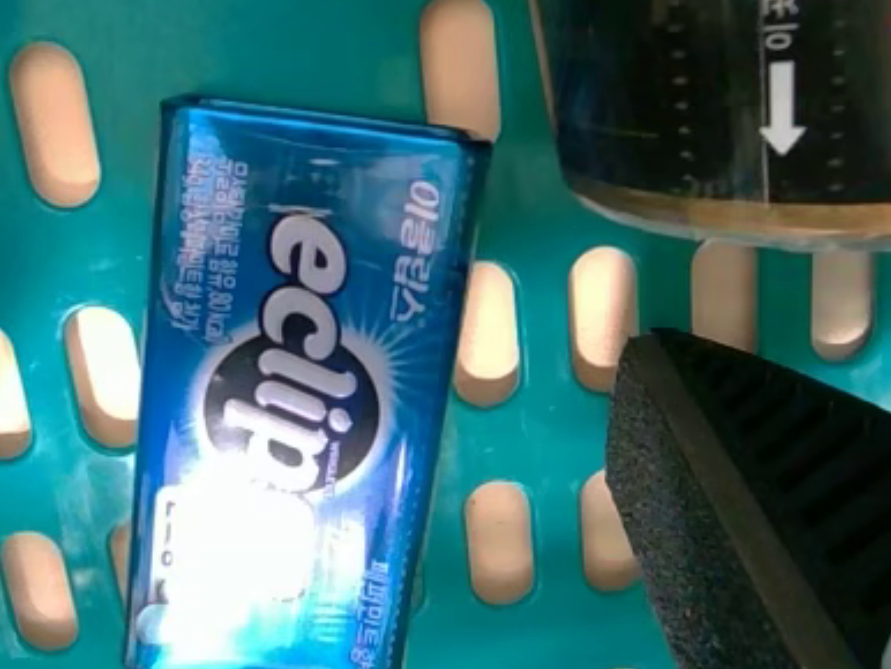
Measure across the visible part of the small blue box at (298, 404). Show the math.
Physical size ≈ 3.9 cm
Edges: (144, 385), (442, 422)
Size in the image = √((442 - 144)² + (422 - 385)²) = 300 px
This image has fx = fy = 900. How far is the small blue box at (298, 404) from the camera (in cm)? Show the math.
Depth = focal length × physical size / size in the image = 900 × 3.9 / 300 = 11.7 cm
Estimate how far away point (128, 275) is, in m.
0.131
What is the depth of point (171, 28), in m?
0.121
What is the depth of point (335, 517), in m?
0.117
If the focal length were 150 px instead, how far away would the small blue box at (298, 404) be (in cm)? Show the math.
Depth = focal length × physical size / size in the image = 150 × 3.9 / 300 = 1.9 cm
